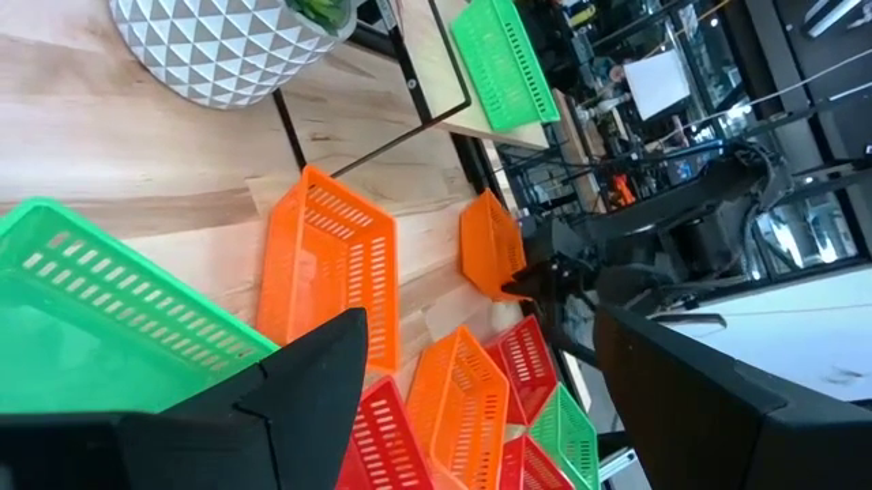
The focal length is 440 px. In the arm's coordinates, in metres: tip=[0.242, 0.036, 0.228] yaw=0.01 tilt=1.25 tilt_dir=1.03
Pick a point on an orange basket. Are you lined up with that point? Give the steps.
Orange basket: pixel (331, 237)
Spot straight below the gripper: (53, 435)
Gap right in the image ≈ 0.145 m
Gap up in the image ≈ 0.207 m
Image right, in the arm's axes = (cos(yaw), sin(yaw)) = (cos(0.01), sin(0.01)) = (1.000, 0.010)
Image up, in the arm's axes = (-sin(yaw), cos(yaw)) = (-0.010, 1.000)
Move = gap right * image right + gap up * image up = 0.145 * (1.000, 0.010) + 0.207 * (-0.010, 1.000) = (0.143, 0.208) m
New position = tip + move = (0.242, 0.036) + (0.143, 0.208) = (0.385, 0.244) m
Distance to move = sqrt(0.143^2 + 0.208^2) = 0.252 m
Lined up (within 0.02 m)? 0.252 >= 0.02, so no
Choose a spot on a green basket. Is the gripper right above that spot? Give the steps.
Green basket: pixel (119, 342)
Spot straight below the gripper: (53, 435)
Gap right in the image ≈ 0.010 m
Gap up in the image ≈ 0.053 m
Image right, in the arm's axes = (cos(yaw), sin(yaw)) = (cos(0.01), sin(0.01)) = (1.000, 0.010)
Image up, in the arm's axes = (-sin(yaw), cos(yaw)) = (-0.010, 1.000)
Move = gap right * image right + gap up * image up = 0.010 * (1.000, 0.010) + 0.053 * (-0.010, 1.000) = (0.009, 0.053) m
New position = tip + move = (0.242, 0.036) + (0.009, 0.053) = (0.251, 0.089) m
Distance to move = sqrt(0.009^2 + 0.053^2) = 0.054 m
Lined up (within 0.02 m)? 0.054 >= 0.02, so no
